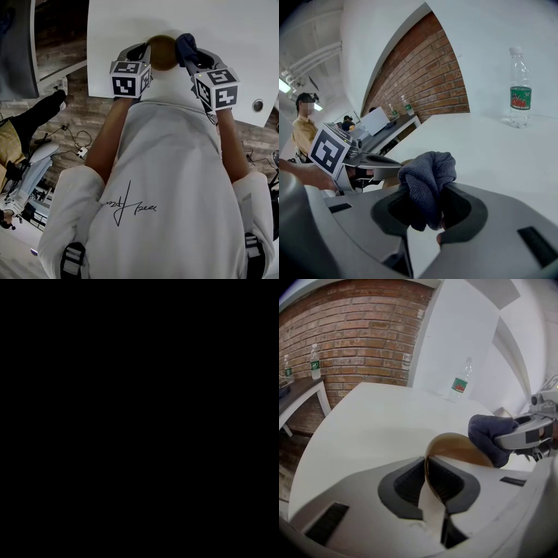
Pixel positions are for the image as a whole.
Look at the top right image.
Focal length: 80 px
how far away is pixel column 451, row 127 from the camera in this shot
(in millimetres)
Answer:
Around 316 millimetres
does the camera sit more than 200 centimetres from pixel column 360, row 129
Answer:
No
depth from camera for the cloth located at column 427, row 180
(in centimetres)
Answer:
Around 8.3 centimetres
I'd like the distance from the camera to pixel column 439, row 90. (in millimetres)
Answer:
Around 556 millimetres
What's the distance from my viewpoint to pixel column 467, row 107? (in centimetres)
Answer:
Around 48.5 centimetres
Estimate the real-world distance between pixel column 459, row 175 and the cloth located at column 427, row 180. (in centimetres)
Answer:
Around 11.2 centimetres
